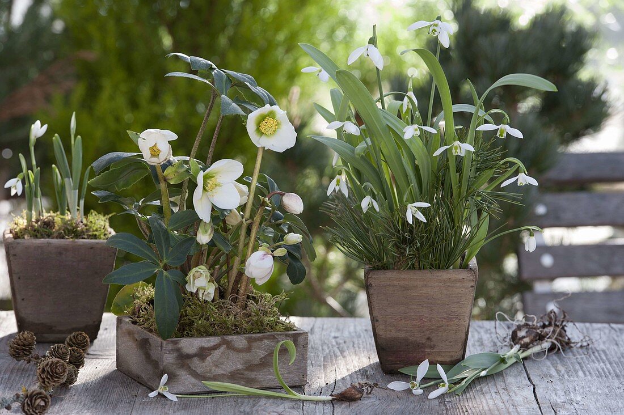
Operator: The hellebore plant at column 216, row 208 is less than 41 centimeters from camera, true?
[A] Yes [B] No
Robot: [B] No
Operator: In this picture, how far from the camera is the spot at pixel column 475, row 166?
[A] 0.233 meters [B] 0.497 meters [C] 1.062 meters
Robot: [C] 1.062 meters
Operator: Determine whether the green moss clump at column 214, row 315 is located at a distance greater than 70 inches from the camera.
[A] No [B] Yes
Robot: [A] No
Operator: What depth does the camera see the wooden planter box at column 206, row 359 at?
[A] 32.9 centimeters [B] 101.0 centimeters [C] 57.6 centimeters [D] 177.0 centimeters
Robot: [B] 101.0 centimeters
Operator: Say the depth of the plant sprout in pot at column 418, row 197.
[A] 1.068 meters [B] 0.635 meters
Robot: [A] 1.068 meters
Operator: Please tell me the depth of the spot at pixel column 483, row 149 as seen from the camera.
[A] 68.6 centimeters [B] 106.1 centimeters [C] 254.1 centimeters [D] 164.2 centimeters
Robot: [B] 106.1 centimeters
